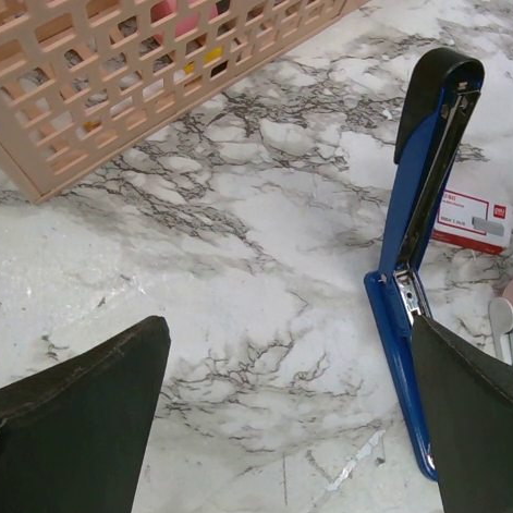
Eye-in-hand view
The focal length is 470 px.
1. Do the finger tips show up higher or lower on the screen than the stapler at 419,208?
Lower
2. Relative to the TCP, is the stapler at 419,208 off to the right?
Yes
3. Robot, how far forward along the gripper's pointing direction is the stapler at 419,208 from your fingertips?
About 115 millimeters
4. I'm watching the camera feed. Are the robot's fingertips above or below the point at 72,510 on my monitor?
Above
